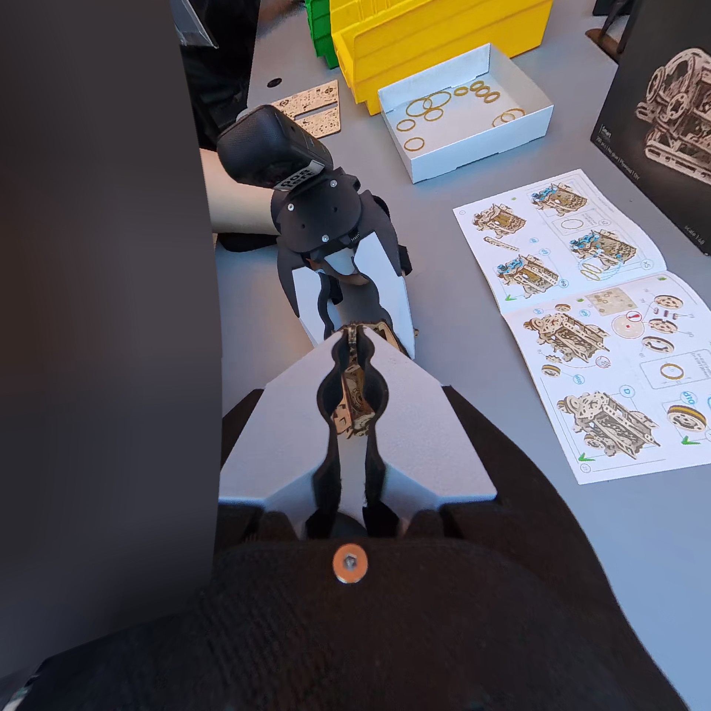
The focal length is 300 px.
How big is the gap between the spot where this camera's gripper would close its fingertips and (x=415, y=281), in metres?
0.199

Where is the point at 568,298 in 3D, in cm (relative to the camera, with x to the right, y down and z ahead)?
(19.7, -5.2, 27.5)

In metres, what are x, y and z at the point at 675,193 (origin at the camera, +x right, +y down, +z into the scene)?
(0.290, -0.147, 0.270)

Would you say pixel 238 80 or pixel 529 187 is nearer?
pixel 529 187

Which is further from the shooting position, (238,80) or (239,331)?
(238,80)

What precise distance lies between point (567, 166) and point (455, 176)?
122 mm

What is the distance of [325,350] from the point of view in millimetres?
113

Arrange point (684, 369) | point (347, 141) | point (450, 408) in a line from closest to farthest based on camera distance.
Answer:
point (450, 408), point (684, 369), point (347, 141)

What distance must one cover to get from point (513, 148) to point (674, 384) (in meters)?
0.320

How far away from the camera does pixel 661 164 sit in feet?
0.898

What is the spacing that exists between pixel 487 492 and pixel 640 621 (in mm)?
229

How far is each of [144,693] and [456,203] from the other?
41.9 cm

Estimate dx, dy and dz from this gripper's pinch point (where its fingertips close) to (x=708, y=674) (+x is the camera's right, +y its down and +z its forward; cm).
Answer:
(20.0, 19.2, 1.4)

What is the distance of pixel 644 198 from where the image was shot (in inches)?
11.75

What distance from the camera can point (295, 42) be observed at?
2.289ft

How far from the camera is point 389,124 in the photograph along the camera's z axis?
16.54 inches

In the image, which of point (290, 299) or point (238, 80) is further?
point (238, 80)

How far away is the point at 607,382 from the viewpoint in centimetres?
23.8

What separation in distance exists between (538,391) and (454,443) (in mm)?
216

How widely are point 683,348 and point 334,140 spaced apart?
20.17 inches

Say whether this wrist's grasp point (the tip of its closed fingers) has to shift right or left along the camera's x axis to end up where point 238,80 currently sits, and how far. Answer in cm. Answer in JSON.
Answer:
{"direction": "left", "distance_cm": 33.1}

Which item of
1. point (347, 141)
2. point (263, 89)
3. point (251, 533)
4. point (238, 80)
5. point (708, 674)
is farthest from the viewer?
point (238, 80)

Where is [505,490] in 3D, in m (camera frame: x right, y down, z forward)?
(0.033, 0.030, 0.065)

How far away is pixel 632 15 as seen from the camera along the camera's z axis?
357 mm

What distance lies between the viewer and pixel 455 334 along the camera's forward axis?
0.290 meters

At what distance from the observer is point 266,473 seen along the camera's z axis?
6.9 cm

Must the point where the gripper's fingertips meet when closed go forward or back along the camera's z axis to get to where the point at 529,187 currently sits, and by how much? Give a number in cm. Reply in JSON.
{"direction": "forward", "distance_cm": 18.7}
